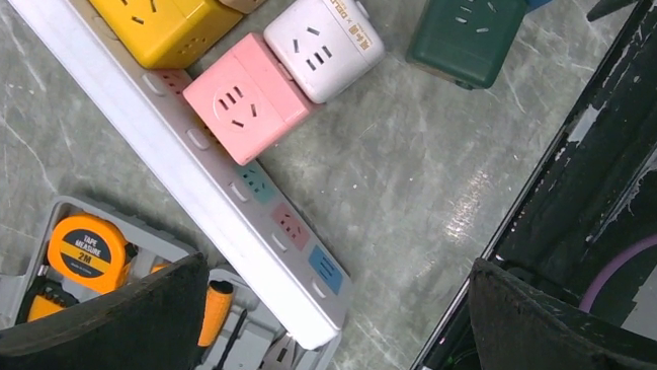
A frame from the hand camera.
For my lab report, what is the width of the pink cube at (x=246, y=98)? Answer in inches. Best guess: 2.4 in.
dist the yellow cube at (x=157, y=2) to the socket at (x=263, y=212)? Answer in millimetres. Around 141 mm, point to point.
